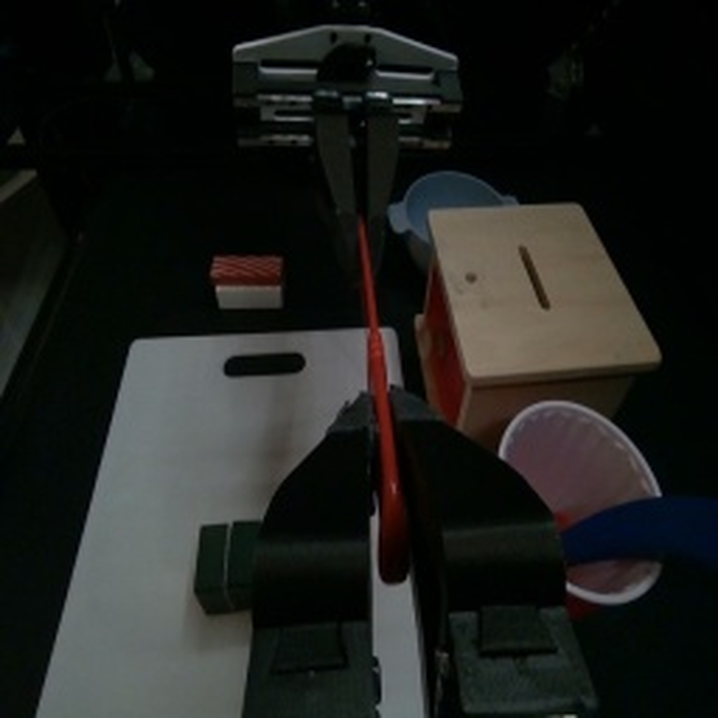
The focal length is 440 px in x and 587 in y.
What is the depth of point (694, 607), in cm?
33.6
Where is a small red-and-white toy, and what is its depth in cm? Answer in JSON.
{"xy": [248, 276], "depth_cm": 44.6}
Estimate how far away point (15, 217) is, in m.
0.487
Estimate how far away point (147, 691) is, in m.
0.288
